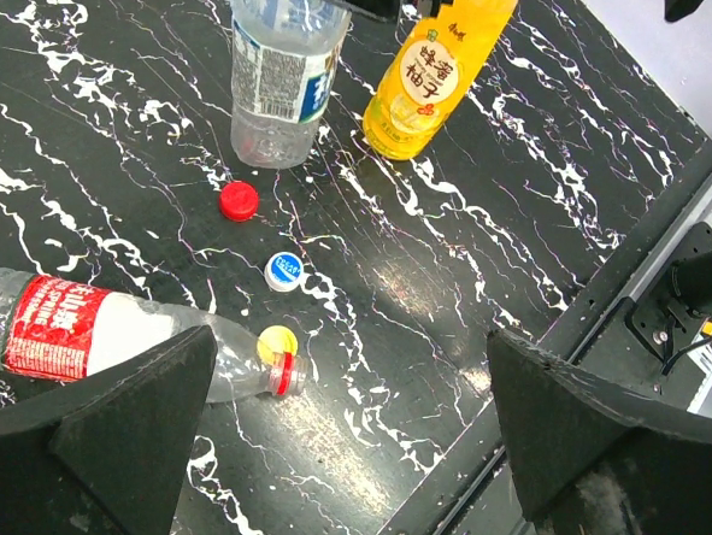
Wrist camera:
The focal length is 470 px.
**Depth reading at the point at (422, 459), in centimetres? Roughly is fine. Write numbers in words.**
Thirty-eight centimetres.

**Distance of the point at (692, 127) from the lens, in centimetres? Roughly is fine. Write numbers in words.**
Sixty-four centimetres.

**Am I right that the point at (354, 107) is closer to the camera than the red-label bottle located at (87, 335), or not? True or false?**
False.

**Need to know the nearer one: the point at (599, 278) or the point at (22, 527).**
The point at (22, 527).

